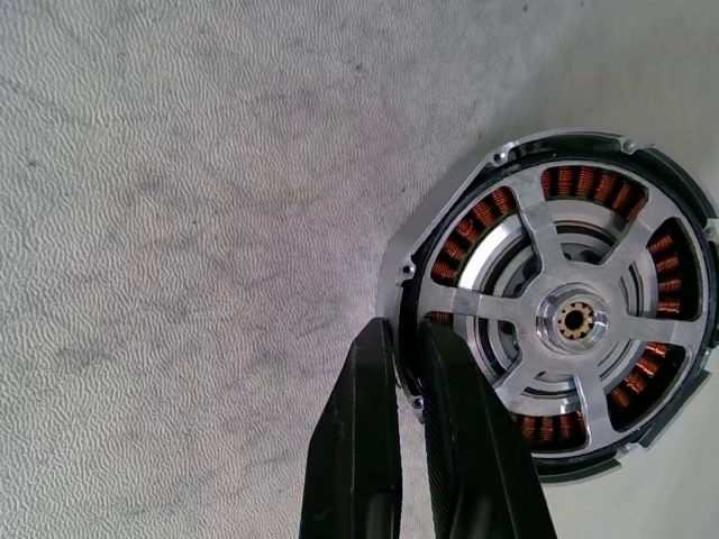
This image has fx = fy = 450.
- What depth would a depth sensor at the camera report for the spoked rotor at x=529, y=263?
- 99 mm
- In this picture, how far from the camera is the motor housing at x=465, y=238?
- 98 mm
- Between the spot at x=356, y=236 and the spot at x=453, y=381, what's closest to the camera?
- the spot at x=453, y=381
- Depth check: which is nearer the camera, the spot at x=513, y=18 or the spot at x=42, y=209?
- the spot at x=42, y=209
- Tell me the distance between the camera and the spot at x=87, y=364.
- 103 mm
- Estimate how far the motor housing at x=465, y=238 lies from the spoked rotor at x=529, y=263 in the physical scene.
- 16 mm
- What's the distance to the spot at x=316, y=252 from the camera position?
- 119 mm
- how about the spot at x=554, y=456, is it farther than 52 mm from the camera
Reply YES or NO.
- YES
